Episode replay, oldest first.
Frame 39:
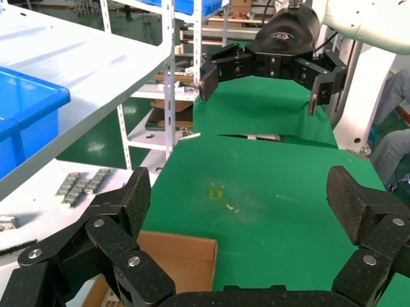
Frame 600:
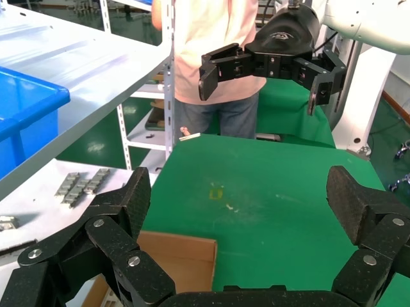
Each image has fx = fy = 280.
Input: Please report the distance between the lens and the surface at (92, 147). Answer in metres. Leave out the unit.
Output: 2.280
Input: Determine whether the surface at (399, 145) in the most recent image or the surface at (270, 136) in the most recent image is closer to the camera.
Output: surface at (270, 136) in the most recent image
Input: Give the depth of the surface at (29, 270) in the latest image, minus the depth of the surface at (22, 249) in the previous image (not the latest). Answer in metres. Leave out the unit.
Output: -0.579
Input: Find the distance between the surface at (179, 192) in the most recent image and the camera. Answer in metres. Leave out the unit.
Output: 0.693
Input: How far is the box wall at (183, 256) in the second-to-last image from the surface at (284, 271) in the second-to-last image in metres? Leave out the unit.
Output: 0.192
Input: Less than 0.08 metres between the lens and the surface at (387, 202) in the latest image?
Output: No.
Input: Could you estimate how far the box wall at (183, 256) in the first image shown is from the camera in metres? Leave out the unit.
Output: 0.532
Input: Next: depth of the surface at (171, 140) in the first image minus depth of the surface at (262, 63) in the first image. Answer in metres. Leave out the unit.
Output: 0.569
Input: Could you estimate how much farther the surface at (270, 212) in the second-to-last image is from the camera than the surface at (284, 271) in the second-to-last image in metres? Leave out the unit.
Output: 0.127
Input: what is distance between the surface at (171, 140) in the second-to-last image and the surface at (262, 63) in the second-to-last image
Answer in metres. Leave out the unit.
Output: 0.597
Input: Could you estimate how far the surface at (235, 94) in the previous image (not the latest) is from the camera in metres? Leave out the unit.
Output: 1.294
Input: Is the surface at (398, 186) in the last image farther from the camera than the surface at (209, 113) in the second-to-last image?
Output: Yes.
